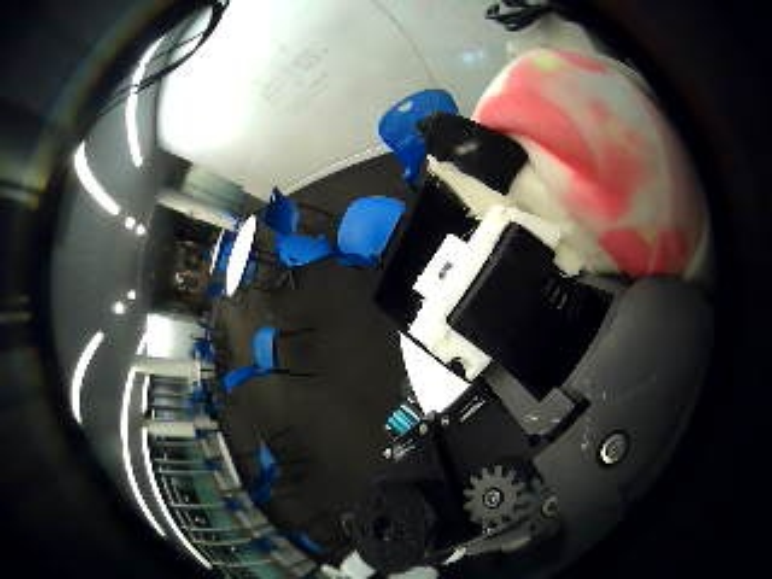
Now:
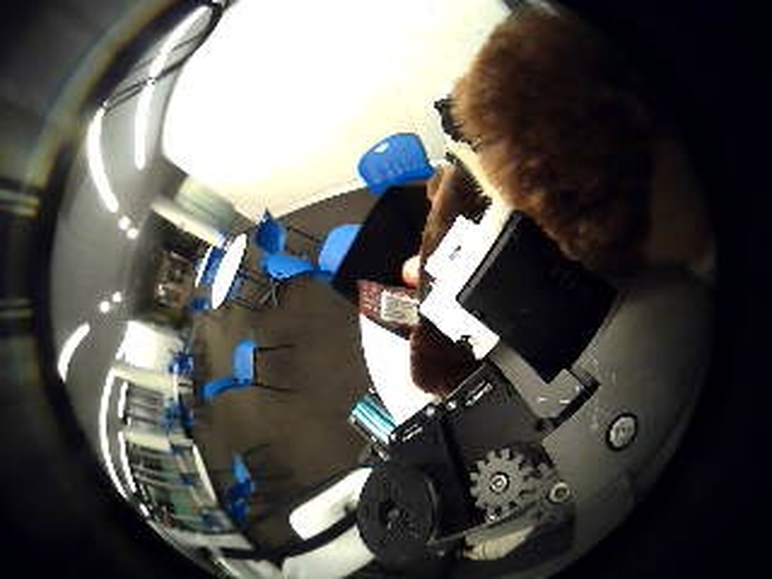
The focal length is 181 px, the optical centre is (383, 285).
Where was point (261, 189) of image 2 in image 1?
[268, 169]
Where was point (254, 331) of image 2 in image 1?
[273, 314]
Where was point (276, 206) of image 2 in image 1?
[286, 183]
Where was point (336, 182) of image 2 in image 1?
[353, 149]
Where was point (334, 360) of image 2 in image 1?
[357, 344]
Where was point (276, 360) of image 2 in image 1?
[297, 344]
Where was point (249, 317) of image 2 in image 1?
[267, 299]
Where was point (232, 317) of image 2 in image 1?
[250, 300]
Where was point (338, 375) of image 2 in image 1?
[363, 359]
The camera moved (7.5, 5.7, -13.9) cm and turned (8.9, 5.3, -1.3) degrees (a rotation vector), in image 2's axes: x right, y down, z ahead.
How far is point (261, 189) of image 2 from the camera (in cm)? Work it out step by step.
In image 1: (268, 169)
Lens distortion: too large to triangulate
Estimated depth ≈ 266.9 cm
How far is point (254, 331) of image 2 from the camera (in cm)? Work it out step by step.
In image 1: (273, 314)
Lens distortion: too large to triangulate
Estimated depth ≈ 234.5 cm
